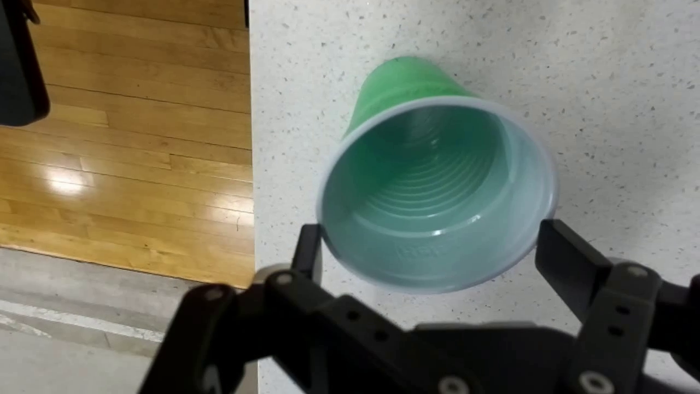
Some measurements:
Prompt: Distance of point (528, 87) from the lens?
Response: Looks like 23.5cm.

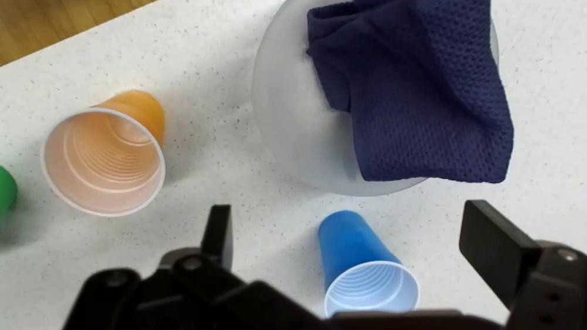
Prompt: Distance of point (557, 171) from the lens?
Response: Looks like 50.6cm.

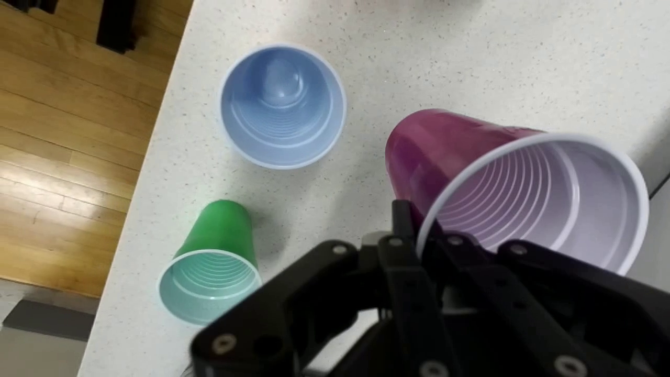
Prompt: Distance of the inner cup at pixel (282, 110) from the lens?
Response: Looks like 37.4cm.

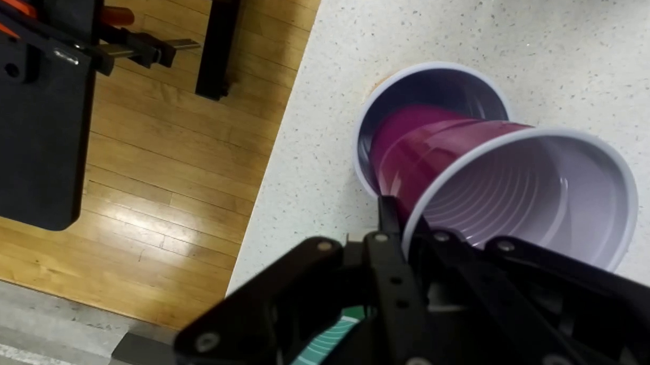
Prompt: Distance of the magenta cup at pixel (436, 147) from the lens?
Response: Looks like 15.7cm.

